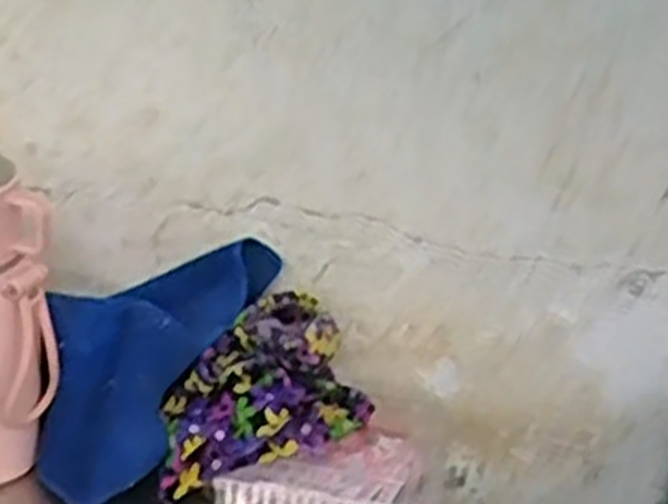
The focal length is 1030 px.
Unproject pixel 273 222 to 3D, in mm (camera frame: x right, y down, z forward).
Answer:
(-41, -20, 697)

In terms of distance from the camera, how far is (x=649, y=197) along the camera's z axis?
24.81 inches

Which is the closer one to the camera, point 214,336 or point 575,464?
point 214,336

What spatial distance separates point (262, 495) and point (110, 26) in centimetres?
31.3

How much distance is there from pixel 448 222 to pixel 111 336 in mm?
231

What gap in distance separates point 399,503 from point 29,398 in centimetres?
24.2

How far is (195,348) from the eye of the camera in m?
0.67

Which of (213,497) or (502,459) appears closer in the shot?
(213,497)

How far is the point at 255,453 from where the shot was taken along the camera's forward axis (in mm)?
628

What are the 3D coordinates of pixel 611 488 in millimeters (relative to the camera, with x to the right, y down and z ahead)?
(202, 172, 749)

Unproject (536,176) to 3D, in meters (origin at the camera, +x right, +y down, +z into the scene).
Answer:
(0.127, -0.047, 0.644)

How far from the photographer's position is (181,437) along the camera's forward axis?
64.1cm

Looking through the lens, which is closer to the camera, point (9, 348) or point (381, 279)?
point (9, 348)

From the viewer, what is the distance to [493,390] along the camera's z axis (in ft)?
2.39

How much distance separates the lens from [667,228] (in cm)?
63.9

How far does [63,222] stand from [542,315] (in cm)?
33.7

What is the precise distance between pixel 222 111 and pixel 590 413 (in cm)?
32.8

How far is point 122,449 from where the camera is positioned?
65.4 centimetres

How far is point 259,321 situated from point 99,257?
13.3 cm

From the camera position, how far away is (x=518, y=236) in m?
0.67

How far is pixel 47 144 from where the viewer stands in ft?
2.26
